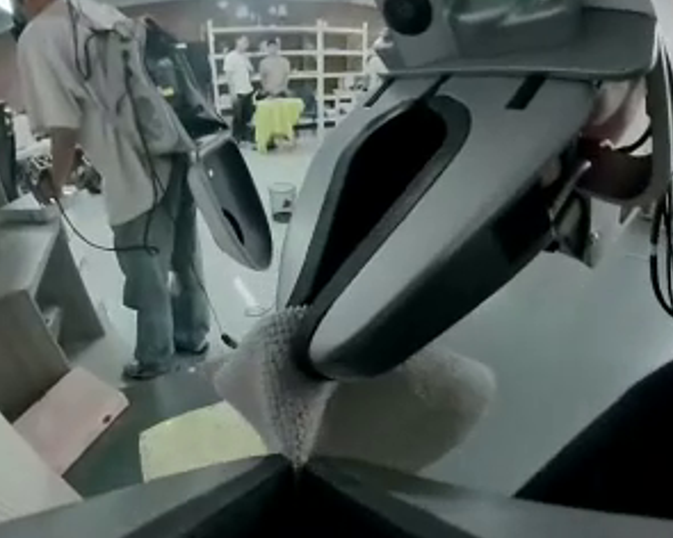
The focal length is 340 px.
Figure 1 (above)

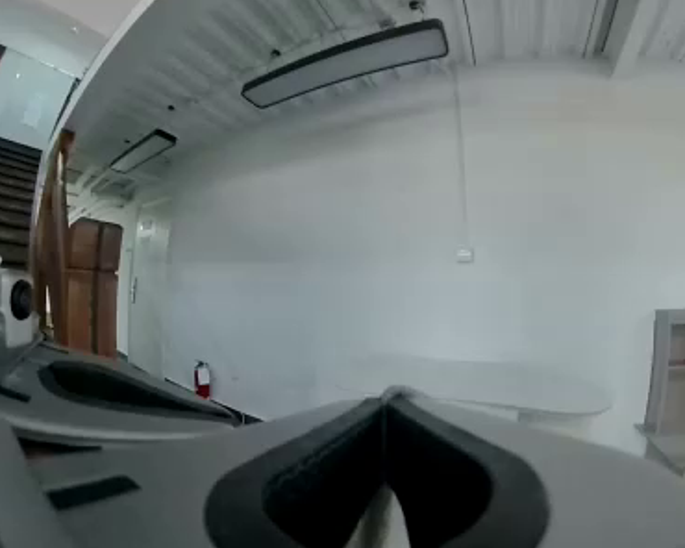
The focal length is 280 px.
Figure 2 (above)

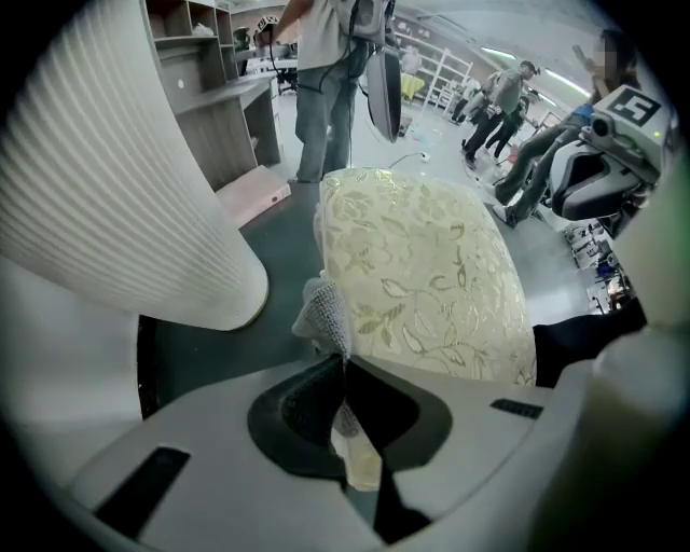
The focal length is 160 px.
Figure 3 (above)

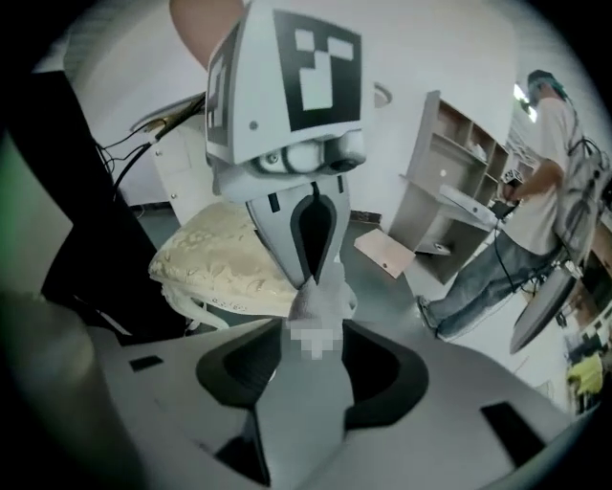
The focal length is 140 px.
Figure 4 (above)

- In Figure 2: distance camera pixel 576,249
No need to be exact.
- 1.11 metres
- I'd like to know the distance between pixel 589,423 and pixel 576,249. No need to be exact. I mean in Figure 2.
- 0.85 metres
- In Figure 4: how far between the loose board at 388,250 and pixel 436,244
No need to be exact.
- 0.64 metres
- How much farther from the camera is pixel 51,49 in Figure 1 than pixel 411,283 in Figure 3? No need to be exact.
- 0.56 metres
